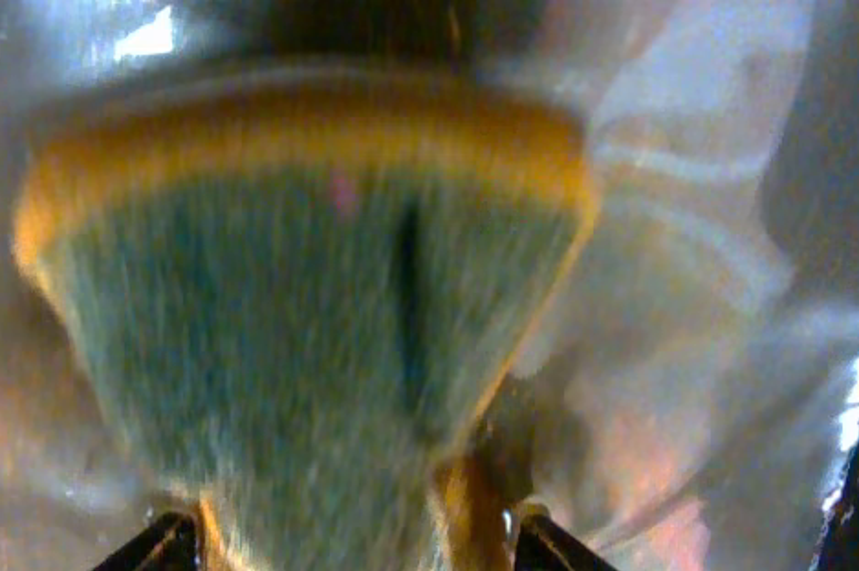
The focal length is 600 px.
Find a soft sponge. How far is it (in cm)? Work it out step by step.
Position in the image: (304, 275)
Edge pixels: (24, 183), (483, 407)
Size in pixels = √((483 − 24)² + (407 − 183)²) = 511 px
Real size ≈ 6.5 cm
Depth = focal length × real size / size in pixels = 600 × 6.5 / 511 = 7.6 cm
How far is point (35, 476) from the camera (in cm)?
9.2
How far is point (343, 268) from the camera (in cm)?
7.0
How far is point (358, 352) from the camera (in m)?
0.075
